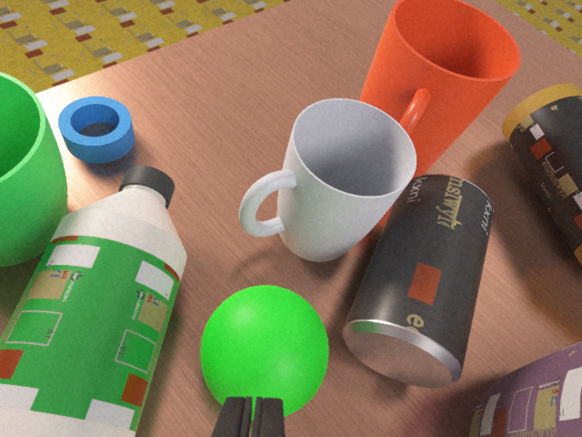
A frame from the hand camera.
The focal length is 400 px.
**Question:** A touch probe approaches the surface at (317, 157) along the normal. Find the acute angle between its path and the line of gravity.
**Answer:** 85 degrees.

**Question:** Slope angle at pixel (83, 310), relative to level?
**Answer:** 7 degrees.

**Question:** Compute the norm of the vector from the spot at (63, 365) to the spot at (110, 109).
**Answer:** 20.0 cm.

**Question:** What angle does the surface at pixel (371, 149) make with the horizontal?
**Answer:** 88 degrees.

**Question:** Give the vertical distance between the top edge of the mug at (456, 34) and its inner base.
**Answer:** 10.4 cm.

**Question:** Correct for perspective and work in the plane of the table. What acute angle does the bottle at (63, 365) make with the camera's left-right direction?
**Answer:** 83 degrees.

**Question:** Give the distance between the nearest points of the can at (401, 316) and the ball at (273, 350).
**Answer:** 1.4 cm.

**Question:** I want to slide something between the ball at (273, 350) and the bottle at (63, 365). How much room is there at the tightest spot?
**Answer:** 1.9 cm.

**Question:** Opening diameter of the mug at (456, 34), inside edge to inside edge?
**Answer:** 8.7 cm.

